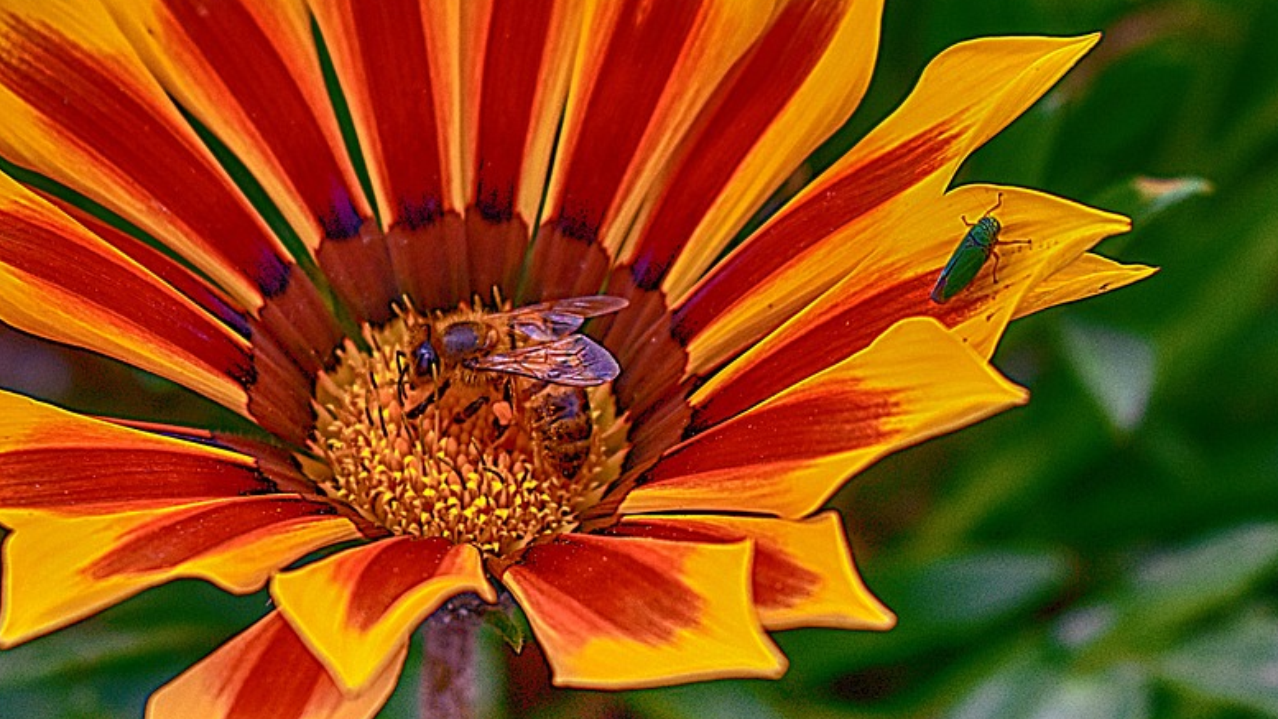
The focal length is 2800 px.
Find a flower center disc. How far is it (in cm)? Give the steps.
Pixel: (459, 443)
Edges: (316, 408), (615, 476)
Span in the image = √((615 - 316)² + (476 - 408)²) = 307 px
True span ≈ 2.1 cm
Depth = focal length · true span / span in the image = 2800 · 2.1 / 307 = 19.2 cm
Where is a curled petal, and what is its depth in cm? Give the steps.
Pixel: (829, 428)
Edges: (624, 509), (986, 366)
Span in the image = √((986 - 624)² + (509 - 366)²) = 389 px
True span ≈ 2.2 cm
Depth = focal length · true span / span in the image = 2800 · 2.2 / 389 = 15.8 cm
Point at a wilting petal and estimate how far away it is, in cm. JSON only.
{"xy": [38, 257], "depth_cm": 17.2}
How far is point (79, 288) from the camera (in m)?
0.174
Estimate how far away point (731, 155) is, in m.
0.182
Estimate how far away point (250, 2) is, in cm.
18.3
